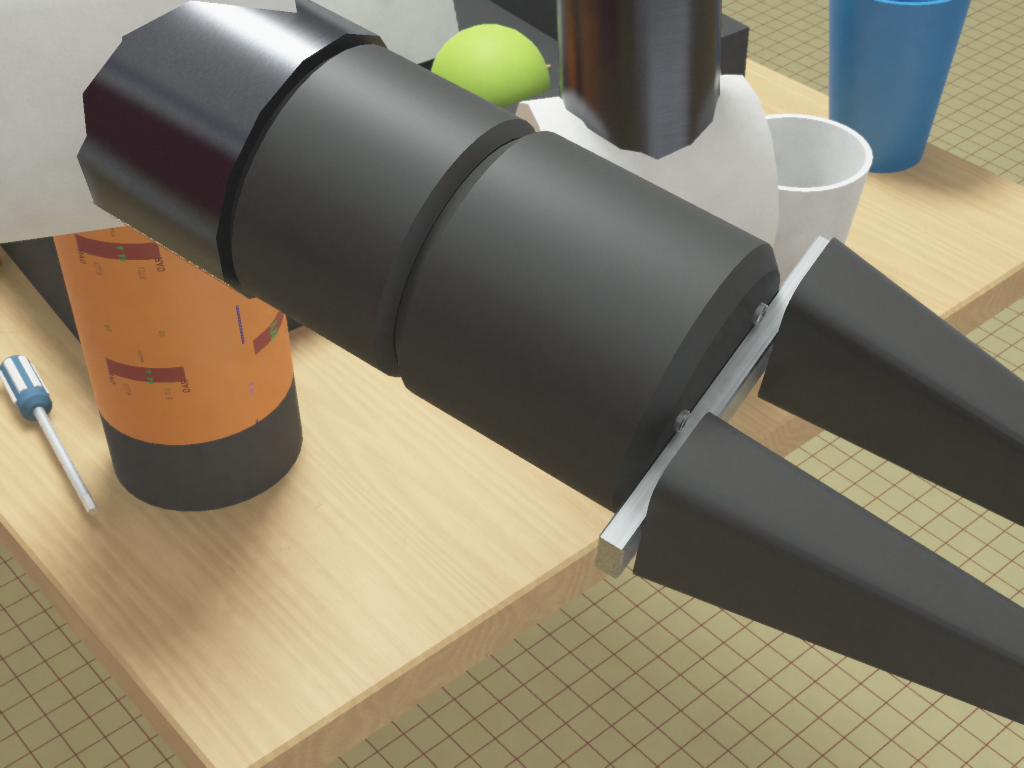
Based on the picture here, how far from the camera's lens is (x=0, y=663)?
5.047ft

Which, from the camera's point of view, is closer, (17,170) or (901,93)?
(17,170)

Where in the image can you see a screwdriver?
(39,409)

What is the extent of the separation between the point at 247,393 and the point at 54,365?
0.16 meters

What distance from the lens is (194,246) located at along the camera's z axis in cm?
34.1

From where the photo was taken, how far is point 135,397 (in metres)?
0.62

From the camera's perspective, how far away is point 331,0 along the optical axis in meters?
0.89

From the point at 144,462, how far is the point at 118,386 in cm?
4.2

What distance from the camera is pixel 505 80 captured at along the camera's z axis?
2.751ft

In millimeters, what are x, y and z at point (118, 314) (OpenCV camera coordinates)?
(-157, -28, 593)

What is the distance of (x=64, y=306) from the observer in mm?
753

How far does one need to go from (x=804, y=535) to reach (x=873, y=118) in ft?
1.98

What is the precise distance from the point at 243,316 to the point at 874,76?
0.40 metres

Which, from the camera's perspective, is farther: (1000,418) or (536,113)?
(536,113)

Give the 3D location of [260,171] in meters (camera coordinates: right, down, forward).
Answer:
(-0.055, -0.046, 0.323)

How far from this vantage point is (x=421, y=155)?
31.5 cm

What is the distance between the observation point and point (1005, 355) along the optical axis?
1.90 meters
